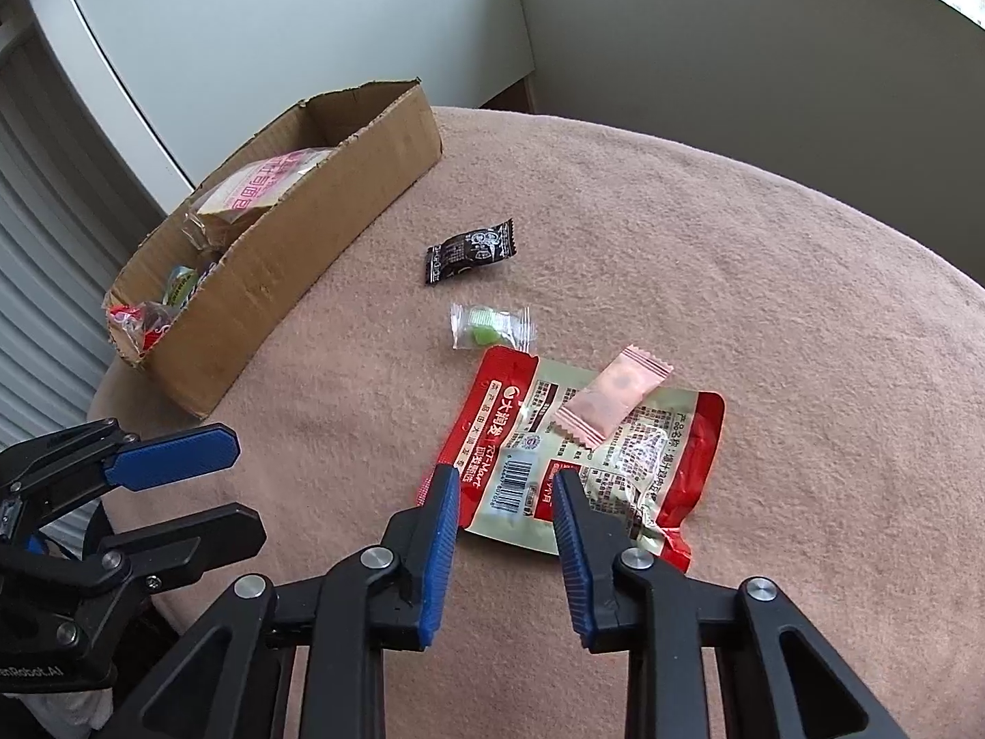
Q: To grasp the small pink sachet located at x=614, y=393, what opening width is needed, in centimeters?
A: Maybe 1.8 centimeters.
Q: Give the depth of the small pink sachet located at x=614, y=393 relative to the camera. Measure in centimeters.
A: 15.0 centimeters.
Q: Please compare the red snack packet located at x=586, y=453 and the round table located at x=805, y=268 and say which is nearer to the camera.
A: Pretty sure it's the red snack packet.
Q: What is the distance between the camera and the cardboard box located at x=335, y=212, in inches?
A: Roughly 8.8 inches from the viewpoint.
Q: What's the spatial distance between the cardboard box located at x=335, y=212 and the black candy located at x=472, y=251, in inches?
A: Roughly 3.6 inches in a straight line.
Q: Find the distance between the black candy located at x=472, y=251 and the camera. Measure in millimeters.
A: Roughly 207 millimeters from the viewpoint.
